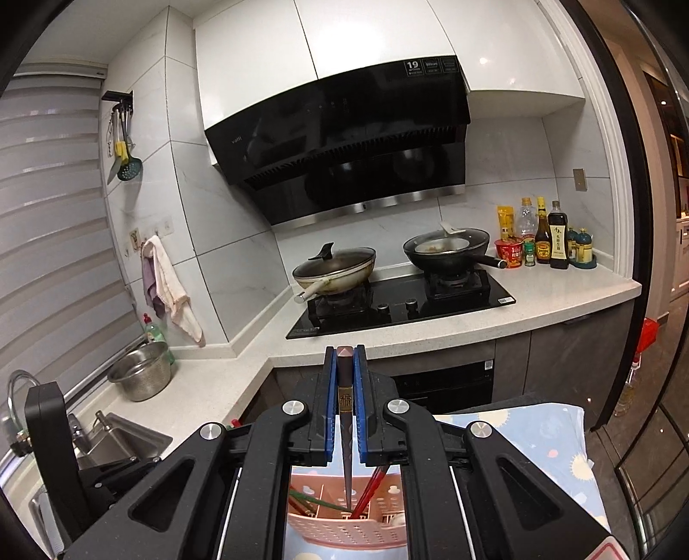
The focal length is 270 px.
**Assess if the spot at 136,330 is at a larger distance from the camera than the spot at 461,447. True or false?**
True.

**Quick one: the spot at 231,185 nearer the lens than the spot at 504,462? True or false?**
False.

**How distant is the spot at 461,447 from the spot at 136,330? [millimeters] Answer in a sentence.**
That's roughly 1207 mm.

**Which one is less deep in the scene, the spot at 409,443 or the spot at 323,160? Answer in a sentence.**
The spot at 409,443 is nearer the lens.

**how far away is the spot at 225,196 from the camera in this shot
[millimeters] Tell me briefly.**
Approximately 901 mm.

